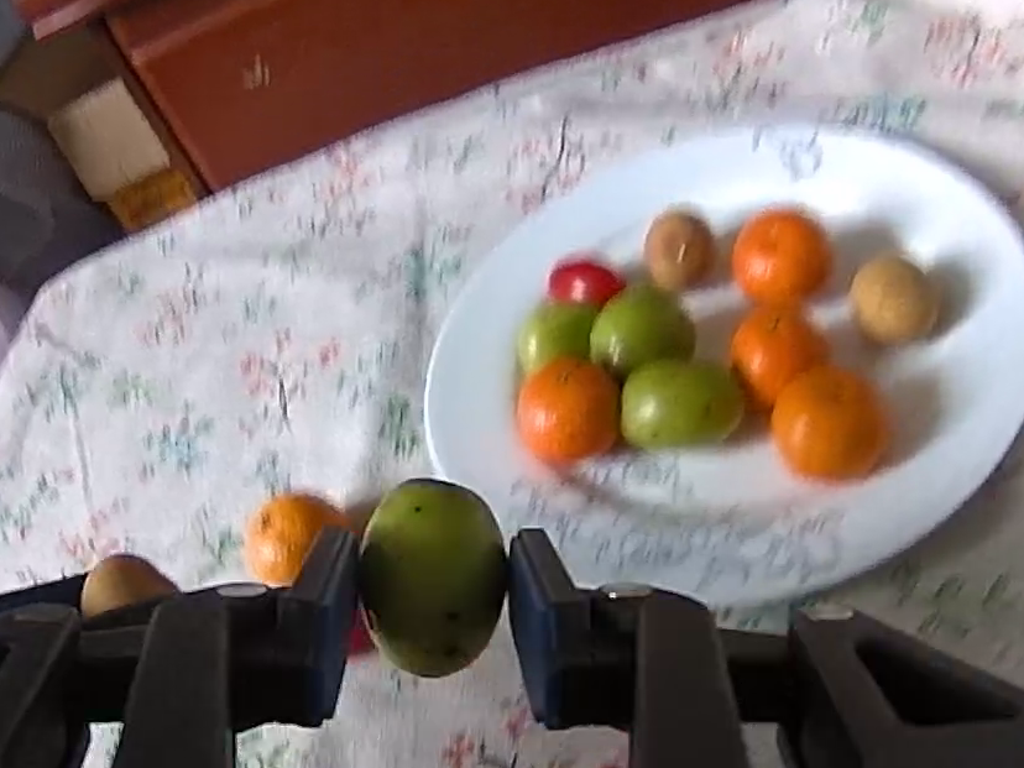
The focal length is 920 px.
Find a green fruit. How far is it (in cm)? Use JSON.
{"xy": [429, 559], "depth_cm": 13.7}
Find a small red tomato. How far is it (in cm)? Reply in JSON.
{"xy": [574, 280], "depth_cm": 31.4}
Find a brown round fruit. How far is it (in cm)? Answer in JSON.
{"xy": [897, 302], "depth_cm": 24.2}
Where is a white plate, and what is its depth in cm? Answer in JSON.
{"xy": [719, 526], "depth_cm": 23.6}
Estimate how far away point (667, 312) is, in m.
0.28
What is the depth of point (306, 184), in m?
0.48
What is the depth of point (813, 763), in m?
0.07
